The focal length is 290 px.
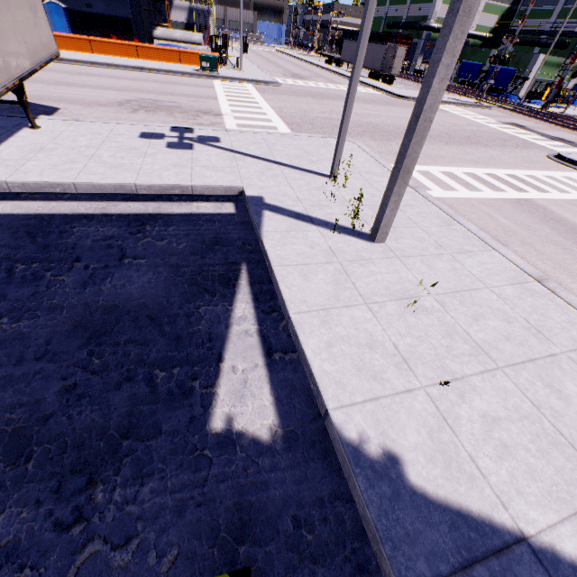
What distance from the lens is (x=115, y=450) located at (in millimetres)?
3400

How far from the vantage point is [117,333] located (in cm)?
449

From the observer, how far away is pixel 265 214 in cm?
632

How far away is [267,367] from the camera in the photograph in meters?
4.41

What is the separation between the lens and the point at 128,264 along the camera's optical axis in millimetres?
5555

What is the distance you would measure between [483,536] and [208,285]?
16.0 ft

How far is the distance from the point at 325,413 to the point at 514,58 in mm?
62536

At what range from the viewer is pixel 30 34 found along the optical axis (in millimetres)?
8352

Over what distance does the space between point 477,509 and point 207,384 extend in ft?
10.8

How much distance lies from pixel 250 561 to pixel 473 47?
231 feet

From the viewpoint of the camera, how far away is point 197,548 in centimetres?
290

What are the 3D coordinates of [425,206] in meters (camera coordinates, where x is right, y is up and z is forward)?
(3.65, 2.17, 7.66)

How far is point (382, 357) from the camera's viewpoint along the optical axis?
3.76 meters

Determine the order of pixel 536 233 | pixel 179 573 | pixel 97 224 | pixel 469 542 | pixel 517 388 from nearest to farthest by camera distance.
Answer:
1. pixel 469 542
2. pixel 179 573
3. pixel 517 388
4. pixel 97 224
5. pixel 536 233

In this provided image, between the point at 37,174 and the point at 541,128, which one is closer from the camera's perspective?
the point at 37,174

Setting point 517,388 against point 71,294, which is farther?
point 71,294

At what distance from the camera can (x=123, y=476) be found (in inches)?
127

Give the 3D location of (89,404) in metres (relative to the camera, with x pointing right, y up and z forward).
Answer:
(-2.56, -1.49, 3.72)

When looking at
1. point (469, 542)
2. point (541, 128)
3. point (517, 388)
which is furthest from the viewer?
point (541, 128)

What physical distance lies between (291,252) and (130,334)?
299 centimetres

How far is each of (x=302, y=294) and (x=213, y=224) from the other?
3.47 metres

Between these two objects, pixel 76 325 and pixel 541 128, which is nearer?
pixel 76 325

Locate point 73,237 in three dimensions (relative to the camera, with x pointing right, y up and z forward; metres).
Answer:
(-4.39, 1.04, 5.89)
